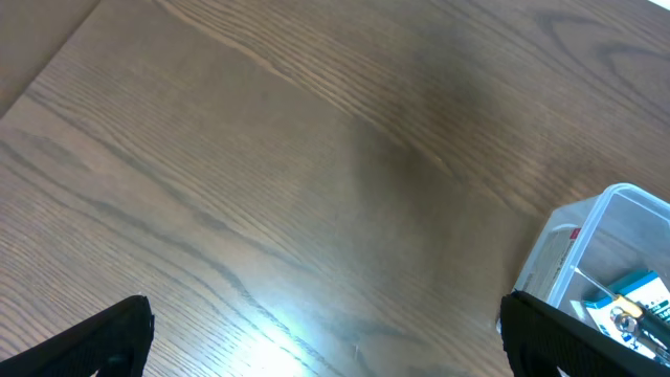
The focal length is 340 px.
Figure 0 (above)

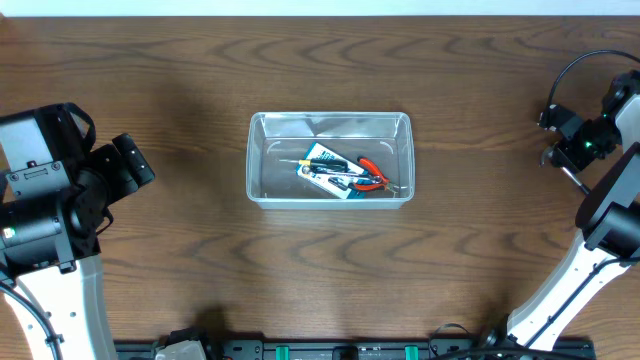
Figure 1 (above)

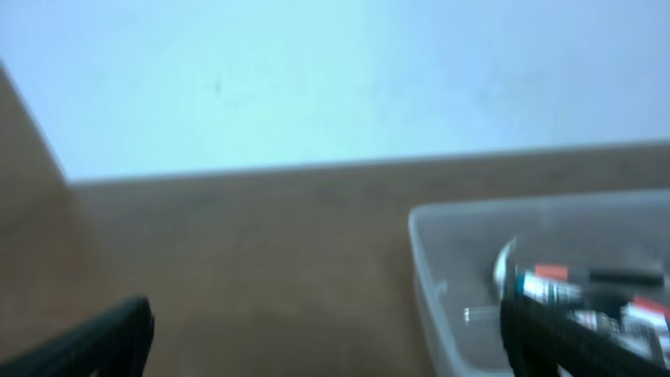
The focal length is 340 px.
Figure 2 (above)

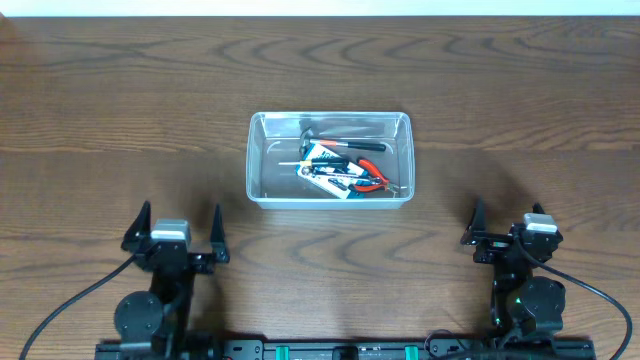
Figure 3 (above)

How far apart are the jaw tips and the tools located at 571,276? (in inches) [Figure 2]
14
